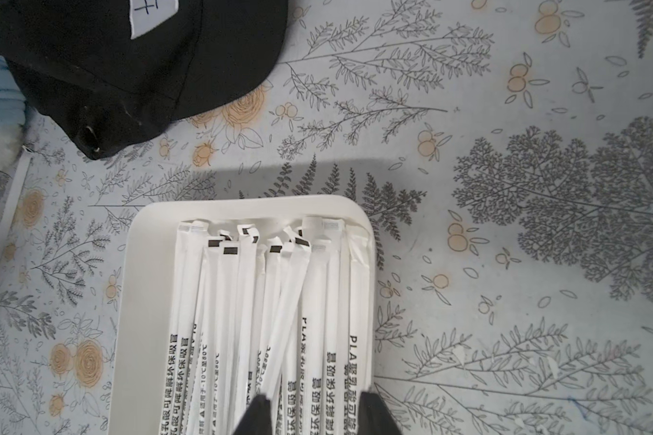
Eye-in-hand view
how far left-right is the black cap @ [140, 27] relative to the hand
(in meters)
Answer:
Best guess: 0.146 m left.
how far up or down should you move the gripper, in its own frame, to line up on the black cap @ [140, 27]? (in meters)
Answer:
You'd move 0.105 m up.
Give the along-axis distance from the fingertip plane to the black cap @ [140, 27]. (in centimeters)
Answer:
24.4 cm in the pointing direction.
